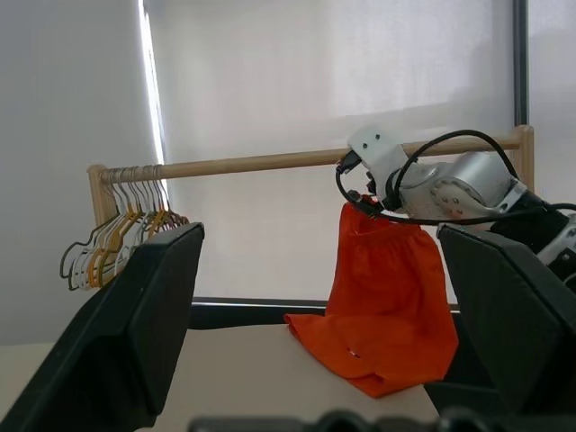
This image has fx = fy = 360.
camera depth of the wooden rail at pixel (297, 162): 74 centimeters
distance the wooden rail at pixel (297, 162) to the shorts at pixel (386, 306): 34 centimeters
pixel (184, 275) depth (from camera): 9 centimeters
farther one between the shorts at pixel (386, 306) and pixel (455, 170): The shorts at pixel (386, 306)
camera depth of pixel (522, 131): 64 centimeters
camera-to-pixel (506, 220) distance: 31 centimeters
